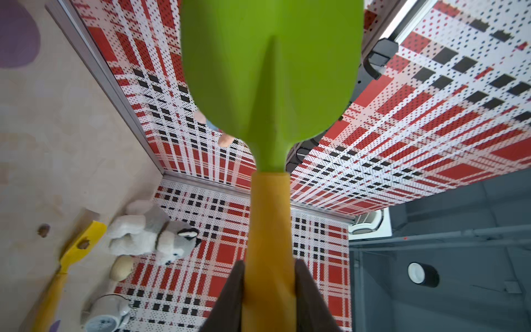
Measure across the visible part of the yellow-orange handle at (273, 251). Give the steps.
Actual size ~ 1.9 cm
Edges: (246, 251), (292, 251)
Size in pixels = 292 - 246 = 46 px
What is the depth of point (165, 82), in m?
0.435
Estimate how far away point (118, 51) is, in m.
0.385
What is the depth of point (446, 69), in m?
0.274
